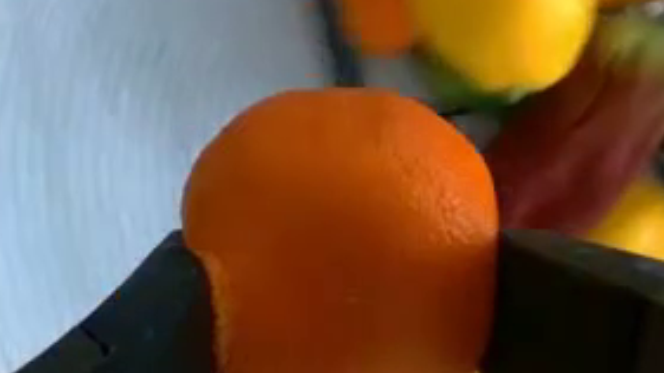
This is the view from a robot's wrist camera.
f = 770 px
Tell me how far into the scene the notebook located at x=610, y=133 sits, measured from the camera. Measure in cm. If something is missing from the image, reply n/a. n/a
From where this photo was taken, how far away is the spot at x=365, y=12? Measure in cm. 24.2 cm
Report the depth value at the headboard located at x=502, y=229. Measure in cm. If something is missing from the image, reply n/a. n/a
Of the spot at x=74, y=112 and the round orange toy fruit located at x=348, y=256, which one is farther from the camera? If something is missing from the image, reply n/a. the spot at x=74, y=112
